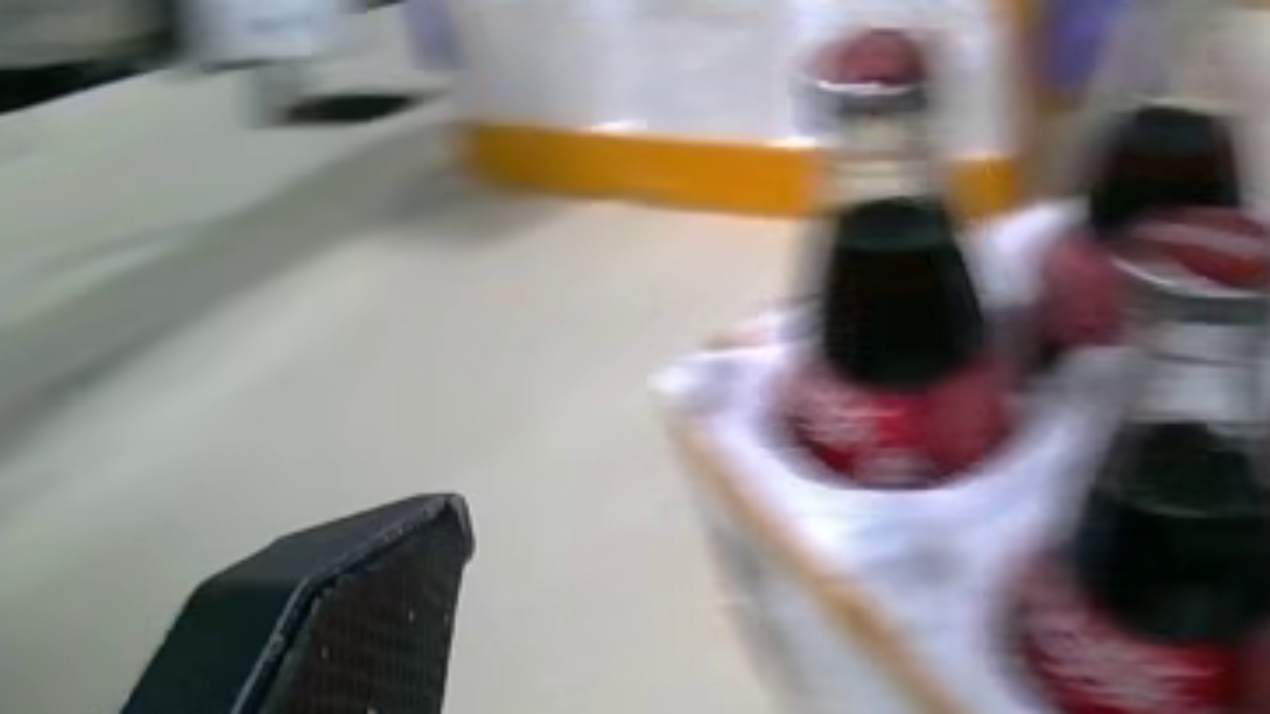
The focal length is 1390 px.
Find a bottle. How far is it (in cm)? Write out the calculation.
Pixel: (893, 407)
Endpoints: (814, 85), (918, 488)
Span in the image = √((918 - 814)² + (488 - 85)²) = 416 px
Actual span ≈ 8.9 cm
Depth = focal length · actual span / span in the image = 1390 · 8.9 / 416 = 29.7 cm
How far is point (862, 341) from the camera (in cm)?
29.6
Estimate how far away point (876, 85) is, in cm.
28.0
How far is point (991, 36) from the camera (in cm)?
51.0
